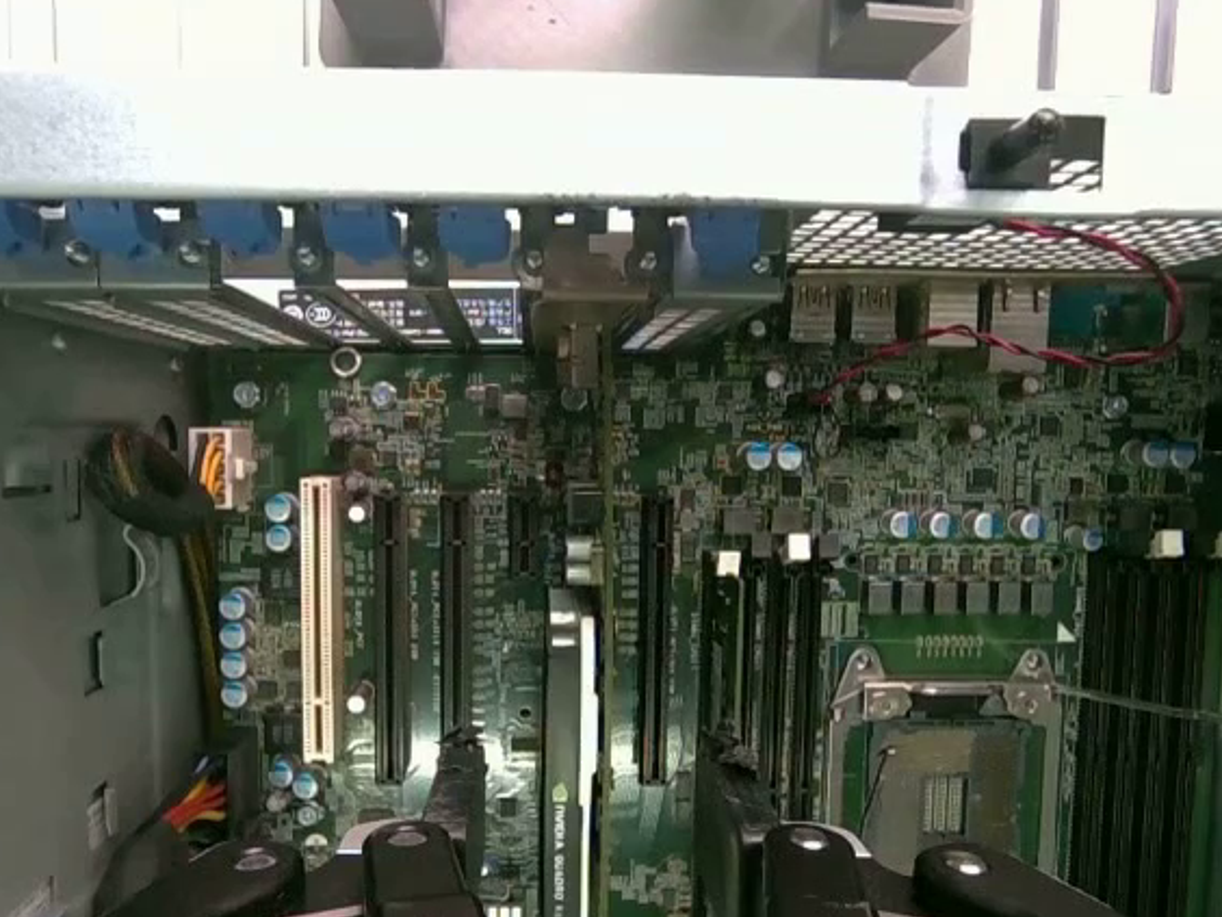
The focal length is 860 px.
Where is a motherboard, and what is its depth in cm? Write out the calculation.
Position in the image: (685, 547)
Edge pixels: (222, 694), (1178, 616)
Size in the image = sqrt((1178 - 222)**2 + (694 - 616)**2) = 959 px
Real size ~ 30.1 cm
Depth = focal length * real size / size in the image = 860 * 30.1 / 959 = 27.0 cm
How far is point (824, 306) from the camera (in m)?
0.246
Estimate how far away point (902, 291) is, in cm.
24.6
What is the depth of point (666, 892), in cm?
27.4
